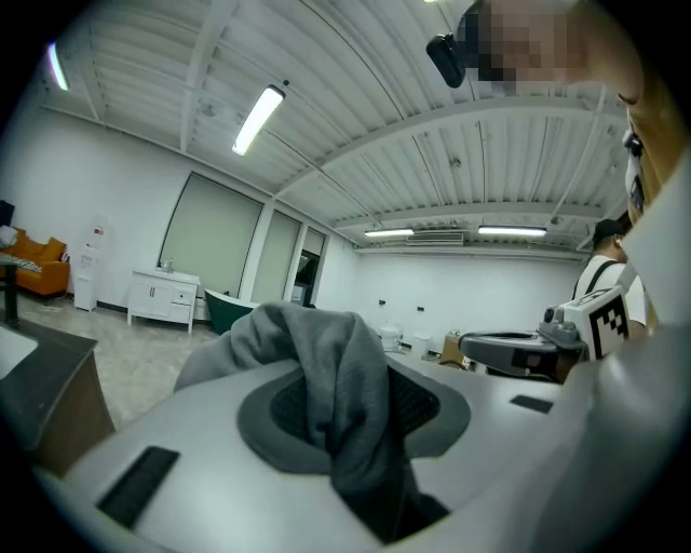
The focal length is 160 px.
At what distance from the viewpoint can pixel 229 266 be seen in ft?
8.885

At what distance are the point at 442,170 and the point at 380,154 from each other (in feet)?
2.785

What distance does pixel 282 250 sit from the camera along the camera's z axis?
3.557 m

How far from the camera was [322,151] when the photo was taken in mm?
1918

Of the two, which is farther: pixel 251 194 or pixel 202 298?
pixel 251 194

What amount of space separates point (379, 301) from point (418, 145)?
3912mm

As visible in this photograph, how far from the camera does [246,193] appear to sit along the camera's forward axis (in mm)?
2709

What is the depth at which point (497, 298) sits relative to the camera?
2.867 meters

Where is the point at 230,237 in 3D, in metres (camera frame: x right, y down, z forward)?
(-2.272, -0.721, 2.672)

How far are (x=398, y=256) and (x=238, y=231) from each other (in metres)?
4.064

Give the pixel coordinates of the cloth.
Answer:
(335, 390)

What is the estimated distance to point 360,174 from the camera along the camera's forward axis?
2280 millimetres

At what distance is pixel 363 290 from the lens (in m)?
5.095

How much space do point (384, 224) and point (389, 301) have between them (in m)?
2.158

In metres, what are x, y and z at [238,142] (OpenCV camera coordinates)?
(-1.324, -1.580, 1.388)

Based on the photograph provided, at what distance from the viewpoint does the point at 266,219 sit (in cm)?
308.2

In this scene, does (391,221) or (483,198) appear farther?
(391,221)
